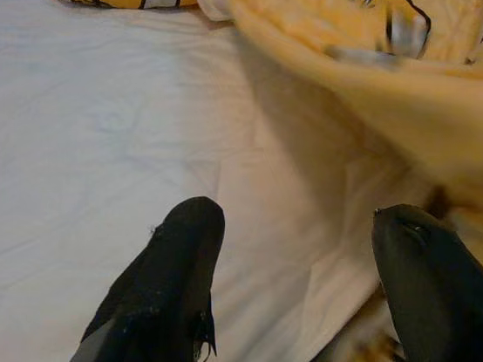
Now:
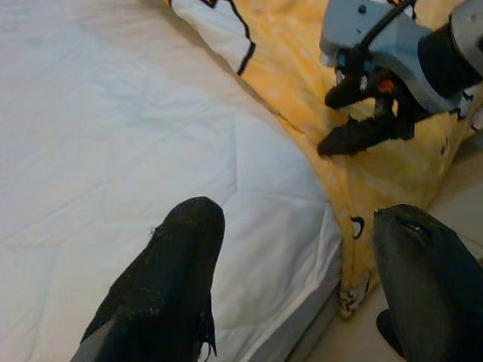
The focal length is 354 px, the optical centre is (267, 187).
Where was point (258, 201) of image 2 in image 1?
[234, 260]
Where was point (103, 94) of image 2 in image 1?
[89, 126]
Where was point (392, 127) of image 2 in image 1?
moved
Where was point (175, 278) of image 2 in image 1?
on the gripper
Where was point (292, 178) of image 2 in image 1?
[275, 236]
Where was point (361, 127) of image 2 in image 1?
moved
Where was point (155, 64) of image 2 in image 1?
[150, 99]
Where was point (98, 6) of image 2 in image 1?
[105, 36]
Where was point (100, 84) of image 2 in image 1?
[89, 115]
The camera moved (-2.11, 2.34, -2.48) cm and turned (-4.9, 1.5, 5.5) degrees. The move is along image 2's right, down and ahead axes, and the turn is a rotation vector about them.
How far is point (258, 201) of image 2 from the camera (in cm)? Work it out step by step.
Match in image 1: (234, 260)
Lens distortion: small
With the camera's turn undone = (234, 260) rotated by (4.9, -1.5, -5.5) degrees = (231, 232)
Disparity in y = 232 − 201 = 31 px
Pixels from centre = 232 − 187 = 45 px
Depth = (focal length × move down − pixels from centre × move ahead) / disparity = (354 × 2.34 − 45 × (-2.48)) / 31 = (828.36 − (-111.6)) / 31 = 939.96 / 31 = 30.3 cm
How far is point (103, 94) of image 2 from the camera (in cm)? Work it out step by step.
Match in image 1: (89, 126)
Lens distortion: small
With the camera's turn undone = (89, 126) rotated by (4.9, -1.5, -5.5) degrees = (67, 112)
Disparity in x = 67 − 103 = -36 px
Pixels from centre = 67 − 267 = -200 px
Depth = (focal length × move right − pixels from centre × move ahead) / disparity = (354 × (-2.11) − (-200) × (-2.48)) / (-36) = (-746.94 − 496) / (-36) = -1242.94 / (-36) = 34.5 cm
